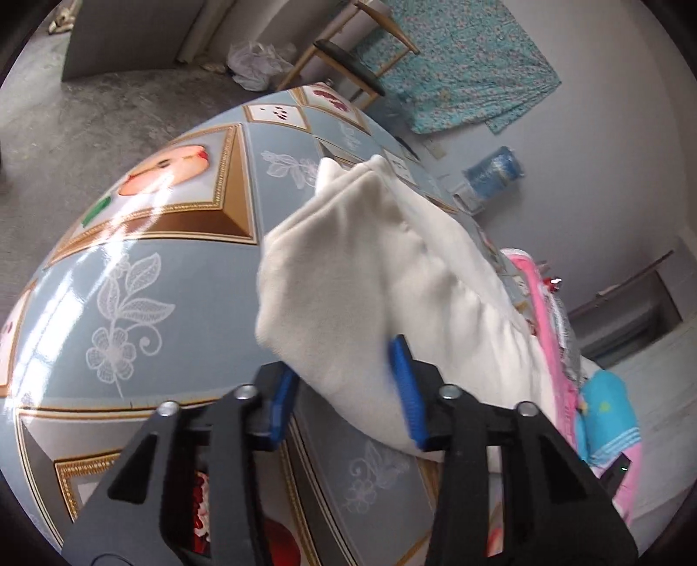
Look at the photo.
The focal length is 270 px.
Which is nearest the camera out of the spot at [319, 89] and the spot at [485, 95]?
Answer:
The spot at [319, 89]
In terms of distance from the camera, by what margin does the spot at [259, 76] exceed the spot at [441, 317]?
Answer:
0.826 m
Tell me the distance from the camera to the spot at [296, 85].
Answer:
1.319 m
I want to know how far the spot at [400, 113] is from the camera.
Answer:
1.424 m
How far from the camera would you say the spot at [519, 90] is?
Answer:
1.194 m
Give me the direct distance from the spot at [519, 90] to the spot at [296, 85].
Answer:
1.480 m
